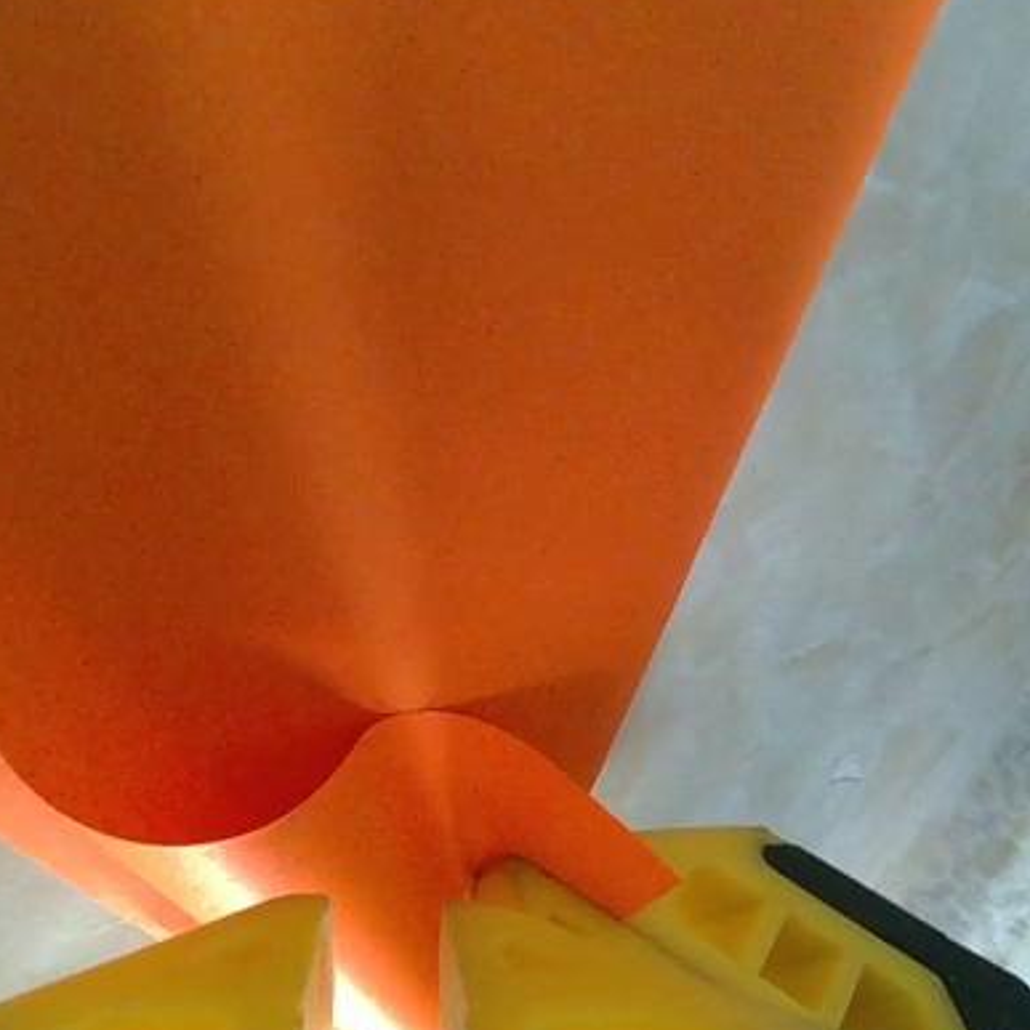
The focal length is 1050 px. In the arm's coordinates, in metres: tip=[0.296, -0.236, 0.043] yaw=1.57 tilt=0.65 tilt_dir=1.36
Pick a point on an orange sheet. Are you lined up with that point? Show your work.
Orange sheet: pixel (392, 251)
Going straight down, the gripper lands at: (240, 780)
Error right in the image ≈ 0.021 m
Error up in the image ≈ 0.053 m
Image right, in the arm's axes = (cos(yaw), sin(yaw)) = (cos(1.57), sin(1.57)) = (0.001, 1.000)
Image up, in the arm's axes = (-sin(yaw), cos(yaw)) = (-1.000, 0.001)
Move = error right × image right + error up × image up = 0.021 × (0.001, 1.000) + 0.053 × (-1.000, 0.001) = (-0.053, 0.021) m
Goal = tip + move = (0.296, -0.236) + (-0.053, 0.021) = (0.243, -0.215) m
Length of the move = √((-0.053)² + 0.021²) = 0.057 m
Lined up (within 0.02 m)? 0.057 ≥ 0.02, so no
